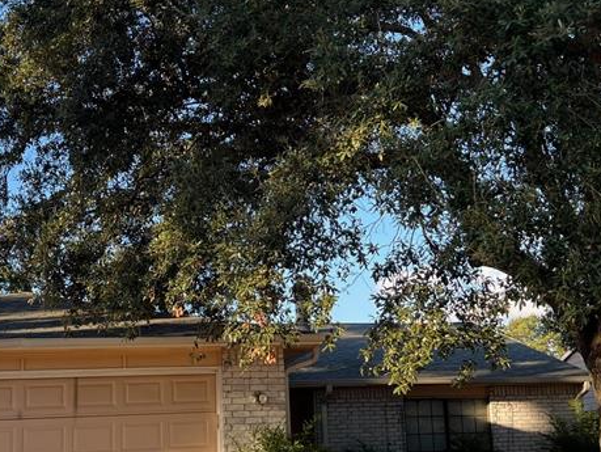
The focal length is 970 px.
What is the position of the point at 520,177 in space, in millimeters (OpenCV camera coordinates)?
(1994, -437, 8855)

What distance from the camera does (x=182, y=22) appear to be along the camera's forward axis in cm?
1121

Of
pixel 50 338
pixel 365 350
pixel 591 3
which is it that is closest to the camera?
pixel 591 3

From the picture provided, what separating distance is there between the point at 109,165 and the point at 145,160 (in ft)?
1.50

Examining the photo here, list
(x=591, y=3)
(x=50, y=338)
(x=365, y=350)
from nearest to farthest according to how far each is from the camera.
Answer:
(x=591, y=3)
(x=365, y=350)
(x=50, y=338)

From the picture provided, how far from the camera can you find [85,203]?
1230 cm

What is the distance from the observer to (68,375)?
1261 cm

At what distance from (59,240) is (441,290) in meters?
5.21

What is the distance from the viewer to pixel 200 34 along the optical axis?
417 inches

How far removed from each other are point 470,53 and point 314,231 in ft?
7.66

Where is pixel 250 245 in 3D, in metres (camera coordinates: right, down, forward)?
(-0.47, 0.19, 9.13)

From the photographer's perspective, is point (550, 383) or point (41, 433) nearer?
point (41, 433)

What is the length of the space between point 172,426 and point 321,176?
502 centimetres

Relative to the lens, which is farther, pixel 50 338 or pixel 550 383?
pixel 550 383

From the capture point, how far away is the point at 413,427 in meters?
18.7

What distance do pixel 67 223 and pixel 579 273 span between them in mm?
6825

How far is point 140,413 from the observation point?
12.8m

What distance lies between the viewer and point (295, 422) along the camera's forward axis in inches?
729

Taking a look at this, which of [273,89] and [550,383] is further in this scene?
[550,383]

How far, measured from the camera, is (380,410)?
729 inches

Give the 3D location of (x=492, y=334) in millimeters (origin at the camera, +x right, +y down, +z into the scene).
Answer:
(1799, 1018, 9069)

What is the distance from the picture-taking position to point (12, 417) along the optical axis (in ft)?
40.7

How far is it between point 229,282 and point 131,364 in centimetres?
414
